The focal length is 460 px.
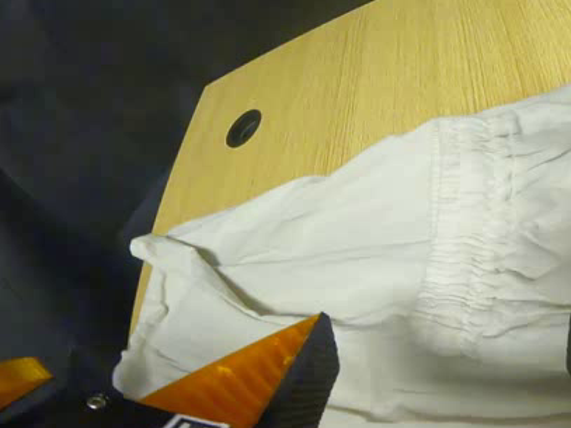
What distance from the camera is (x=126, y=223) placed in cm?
79.6

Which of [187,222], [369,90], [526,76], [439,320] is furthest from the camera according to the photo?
[187,222]

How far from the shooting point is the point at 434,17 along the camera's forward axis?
15.97 inches

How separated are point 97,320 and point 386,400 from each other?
0.531 meters

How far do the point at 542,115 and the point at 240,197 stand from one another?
33.8cm

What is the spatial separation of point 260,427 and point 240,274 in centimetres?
28.4

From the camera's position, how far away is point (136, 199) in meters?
0.801

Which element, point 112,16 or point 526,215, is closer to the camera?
point 526,215

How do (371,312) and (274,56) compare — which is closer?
(371,312)

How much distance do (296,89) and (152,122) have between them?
337 mm

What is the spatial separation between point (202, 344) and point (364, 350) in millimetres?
163

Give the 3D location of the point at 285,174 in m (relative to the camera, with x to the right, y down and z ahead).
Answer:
(0.000, -0.044, 0.452)

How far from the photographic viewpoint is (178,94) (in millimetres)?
704

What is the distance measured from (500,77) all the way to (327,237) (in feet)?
0.655

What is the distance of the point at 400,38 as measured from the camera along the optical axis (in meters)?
0.428

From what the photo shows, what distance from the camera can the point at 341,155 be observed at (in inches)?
15.88

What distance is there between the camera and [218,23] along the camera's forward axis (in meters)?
0.579

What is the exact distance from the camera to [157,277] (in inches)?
18.85

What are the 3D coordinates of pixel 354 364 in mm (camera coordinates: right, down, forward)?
(35, 106, 264)

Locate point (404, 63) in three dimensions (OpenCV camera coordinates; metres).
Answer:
(0.112, -0.166, 0.403)

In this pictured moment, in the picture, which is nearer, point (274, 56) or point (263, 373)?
point (263, 373)

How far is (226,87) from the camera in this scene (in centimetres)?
66.3

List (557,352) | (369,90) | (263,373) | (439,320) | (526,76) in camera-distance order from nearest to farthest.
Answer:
(263,373)
(557,352)
(439,320)
(526,76)
(369,90)
